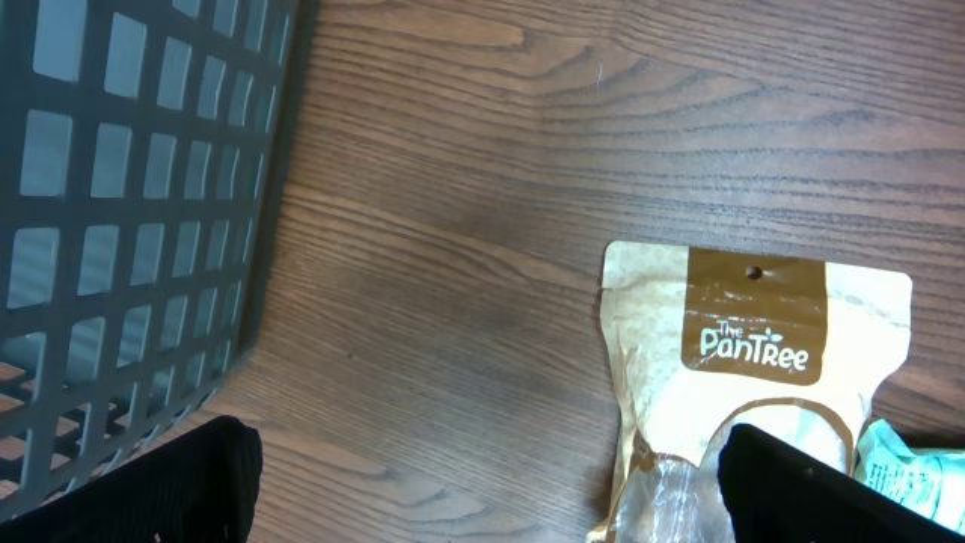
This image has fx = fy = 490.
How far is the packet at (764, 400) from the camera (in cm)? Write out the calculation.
Physical span ~ 13.2 cm
Edge pixels: (615, 392), (871, 407)
Span in pixels = sqrt((871 - 615)**2 + (407 - 392)**2) = 256 px
Depth = focal length * physical span / span in pixels = 490 * 13.2 / 256 = 25.3 cm
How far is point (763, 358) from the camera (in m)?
0.24
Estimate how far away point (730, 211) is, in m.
0.27
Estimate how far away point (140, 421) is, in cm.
22.4
